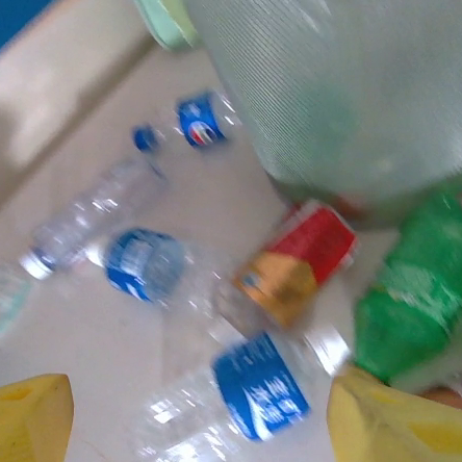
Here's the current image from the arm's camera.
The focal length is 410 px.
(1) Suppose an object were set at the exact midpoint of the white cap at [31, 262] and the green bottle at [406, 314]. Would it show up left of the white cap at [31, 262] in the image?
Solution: no
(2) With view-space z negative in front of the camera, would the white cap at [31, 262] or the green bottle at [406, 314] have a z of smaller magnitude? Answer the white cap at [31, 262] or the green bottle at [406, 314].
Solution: the green bottle
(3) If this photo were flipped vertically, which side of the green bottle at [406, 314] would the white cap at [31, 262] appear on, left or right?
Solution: left
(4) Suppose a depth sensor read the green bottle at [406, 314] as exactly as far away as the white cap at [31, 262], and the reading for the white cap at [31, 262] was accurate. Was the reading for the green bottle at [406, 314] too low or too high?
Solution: too high
